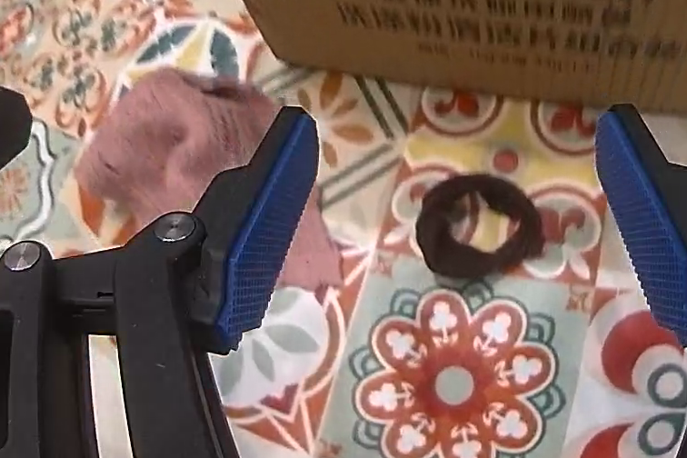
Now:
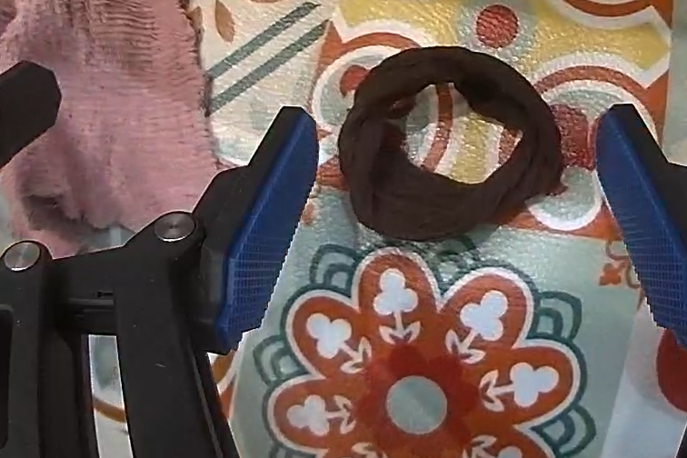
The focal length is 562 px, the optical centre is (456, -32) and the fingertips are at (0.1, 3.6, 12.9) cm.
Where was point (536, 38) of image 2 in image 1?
[529, 169]
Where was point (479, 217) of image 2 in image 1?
[494, 270]
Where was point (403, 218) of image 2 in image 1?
[450, 272]
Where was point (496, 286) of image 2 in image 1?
[504, 310]
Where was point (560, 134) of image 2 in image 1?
[542, 223]
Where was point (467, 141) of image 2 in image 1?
[487, 227]
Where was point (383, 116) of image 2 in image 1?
[438, 213]
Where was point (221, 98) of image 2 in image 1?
[329, 201]
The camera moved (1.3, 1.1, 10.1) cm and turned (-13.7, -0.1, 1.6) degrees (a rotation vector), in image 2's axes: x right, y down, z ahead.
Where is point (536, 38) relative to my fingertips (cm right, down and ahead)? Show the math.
Same point in image 1: (529, 169)
Lens distortion: too large to triangulate
Depth ≈ 14.4 cm
Right of the camera = (x - centre x) · depth / focal length = (536 - 456) · 14.4 / 562 = 2.0 cm
Down from the camera = (y - centre y) · depth / focal length = (38 - (-32)) · 14.4 / 562 = 1.8 cm
From the fingertips = (right, down, depth) - fingertips = (2.0, 1.8, 14.4) - (0.1, 3.6, 12.9) = (1.9, -1.8, 1.5) cm
Would the fingertips close on that exact spot? no
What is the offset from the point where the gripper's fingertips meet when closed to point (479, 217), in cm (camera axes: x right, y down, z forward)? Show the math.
Same point in image 1: (494, 270)
Lens distortion: too large to triangulate
Depth ≈ 11.5 cm
Right of the camera ≈ 0.5 cm
Down from the camera ≈ 5.5 cm
From the fingertips = (right, down, depth) - fingertips = (0.5, 5.5, 11.5) - (0.1, 3.6, 12.9) = (0.4, 1.9, -1.4) cm
Would the fingertips close on that exact spot? maybe
